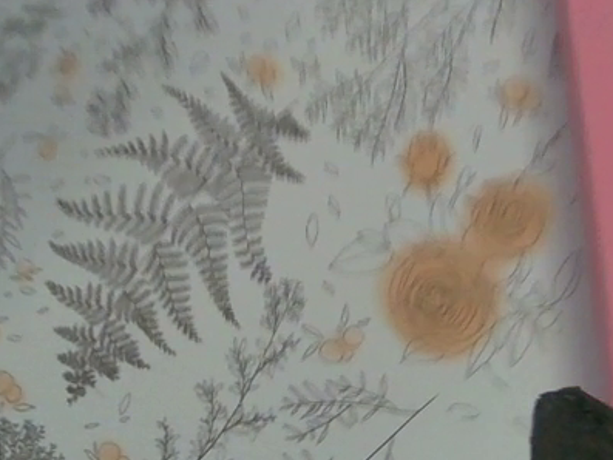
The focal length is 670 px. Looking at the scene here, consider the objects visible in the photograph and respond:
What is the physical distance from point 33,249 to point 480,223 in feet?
0.646

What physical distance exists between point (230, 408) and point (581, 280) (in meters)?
0.147

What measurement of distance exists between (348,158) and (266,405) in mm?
107

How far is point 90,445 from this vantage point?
0.285 meters

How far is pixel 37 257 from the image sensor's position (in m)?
0.298

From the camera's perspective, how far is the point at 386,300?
0.903 ft

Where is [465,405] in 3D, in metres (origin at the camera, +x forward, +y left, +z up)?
(0.267, -0.060, -0.067)

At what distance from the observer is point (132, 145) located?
0.978ft

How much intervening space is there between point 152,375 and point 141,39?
0.502ft

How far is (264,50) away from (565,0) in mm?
125

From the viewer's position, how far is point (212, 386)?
281mm

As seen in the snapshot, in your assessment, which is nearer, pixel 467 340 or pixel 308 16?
pixel 467 340

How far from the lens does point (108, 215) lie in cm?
29.6

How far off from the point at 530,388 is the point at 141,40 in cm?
22.2

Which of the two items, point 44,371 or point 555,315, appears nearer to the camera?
point 555,315

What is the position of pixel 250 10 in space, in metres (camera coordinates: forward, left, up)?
(0.298, 0.026, 0.100)

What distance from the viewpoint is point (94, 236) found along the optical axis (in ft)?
0.969

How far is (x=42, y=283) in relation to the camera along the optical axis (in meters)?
0.296

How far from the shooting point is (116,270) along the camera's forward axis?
0.292 meters

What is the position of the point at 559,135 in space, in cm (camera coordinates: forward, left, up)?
(27.4, -10.0, 3.8)
